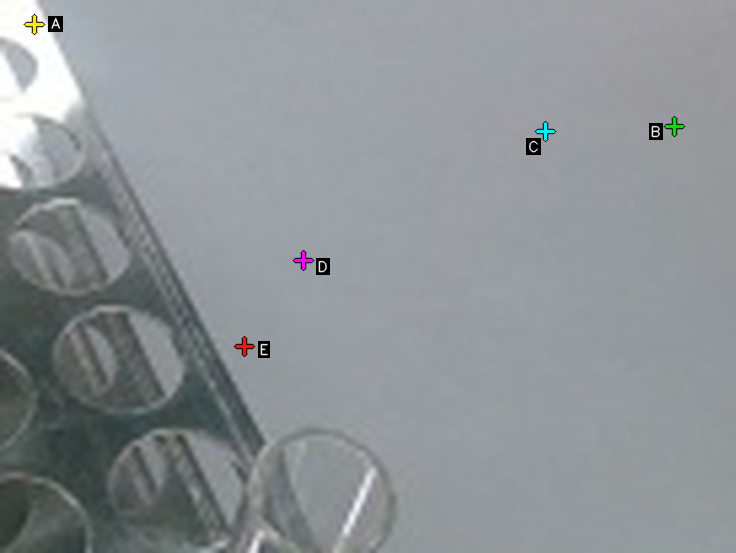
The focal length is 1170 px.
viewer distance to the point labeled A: 21.7 centimetres
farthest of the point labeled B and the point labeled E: the point labeled B
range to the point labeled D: 29.1 centimetres
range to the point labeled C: 34.4 centimetres
